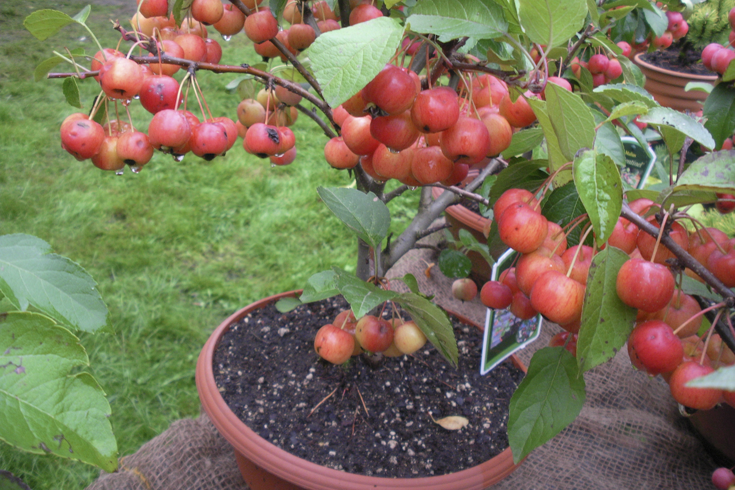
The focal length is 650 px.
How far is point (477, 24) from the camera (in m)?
0.383
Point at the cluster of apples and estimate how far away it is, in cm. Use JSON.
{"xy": [425, 128], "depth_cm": 40.9}
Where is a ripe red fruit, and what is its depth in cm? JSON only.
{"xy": [391, 90], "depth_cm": 38.6}
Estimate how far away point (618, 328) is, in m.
0.381
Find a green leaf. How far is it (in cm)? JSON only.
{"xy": [603, 311], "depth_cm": 38.0}
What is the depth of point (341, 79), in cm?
34.7
